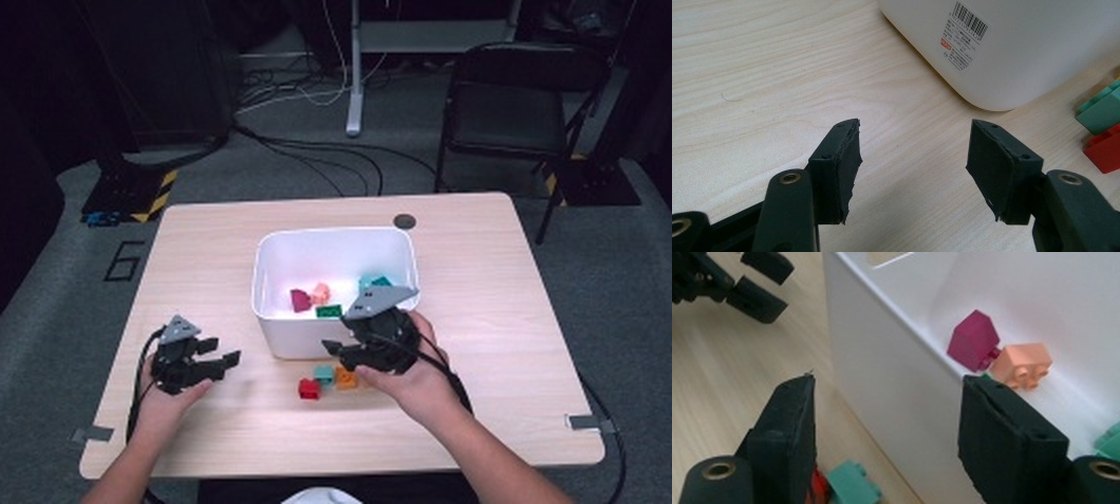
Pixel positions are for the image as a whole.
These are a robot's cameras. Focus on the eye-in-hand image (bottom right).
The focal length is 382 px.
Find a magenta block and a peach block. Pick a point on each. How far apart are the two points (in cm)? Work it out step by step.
Magenta block: at (973, 340), depth ≈ 29.2 cm
Peach block: at (1021, 364), depth ≈ 27.4 cm
Offset across the image ≈ 3.5 cm
Depth offset = 29.2 - 27.4 = 1.8 cm
Total distance = sqrt(offset across the image^2 + depth offset^2) = sqrt(3.5^2 + 1.8^2) = 3.9 cm
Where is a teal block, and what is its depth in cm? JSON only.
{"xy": [858, 489], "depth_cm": 22.6}
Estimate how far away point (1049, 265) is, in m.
0.279
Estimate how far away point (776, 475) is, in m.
0.071
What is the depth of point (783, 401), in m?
0.084
